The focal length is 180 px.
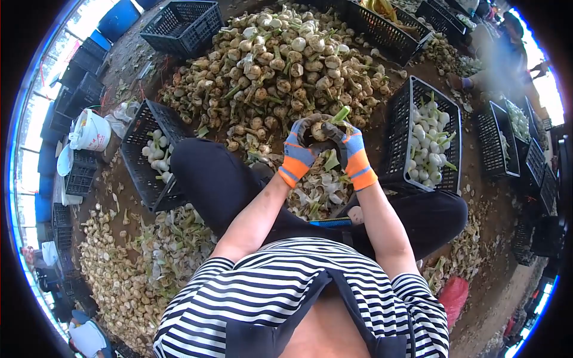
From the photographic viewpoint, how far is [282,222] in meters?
0.472

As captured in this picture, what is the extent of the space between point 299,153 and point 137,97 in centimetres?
108.8

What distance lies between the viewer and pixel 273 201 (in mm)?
384

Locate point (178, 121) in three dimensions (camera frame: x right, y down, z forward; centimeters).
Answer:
(-55.5, -31.0, 73.2)

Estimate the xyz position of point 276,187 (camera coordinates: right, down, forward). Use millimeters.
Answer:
(-32, 6, 384)

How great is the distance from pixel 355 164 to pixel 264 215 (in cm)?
21.4

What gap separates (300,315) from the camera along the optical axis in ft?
0.480

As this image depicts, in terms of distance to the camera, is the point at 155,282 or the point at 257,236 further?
the point at 155,282

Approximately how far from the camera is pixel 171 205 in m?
0.692

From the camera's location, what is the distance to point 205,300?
159 mm

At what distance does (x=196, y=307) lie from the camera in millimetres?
147

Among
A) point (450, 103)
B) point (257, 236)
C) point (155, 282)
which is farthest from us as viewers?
point (155, 282)

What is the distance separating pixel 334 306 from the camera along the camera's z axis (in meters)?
0.188

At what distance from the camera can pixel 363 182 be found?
35.7cm

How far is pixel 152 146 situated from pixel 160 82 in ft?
1.291

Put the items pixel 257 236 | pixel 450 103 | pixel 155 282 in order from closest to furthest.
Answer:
1. pixel 257 236
2. pixel 450 103
3. pixel 155 282

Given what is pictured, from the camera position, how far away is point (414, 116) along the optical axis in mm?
596

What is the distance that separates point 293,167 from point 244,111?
19.42 inches

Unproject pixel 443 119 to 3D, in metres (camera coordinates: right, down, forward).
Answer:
(0.651, -0.280, 0.551)

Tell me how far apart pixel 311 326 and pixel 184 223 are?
29.63 inches

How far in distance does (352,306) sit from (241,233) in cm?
26.2

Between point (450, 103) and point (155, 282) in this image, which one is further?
point (155, 282)
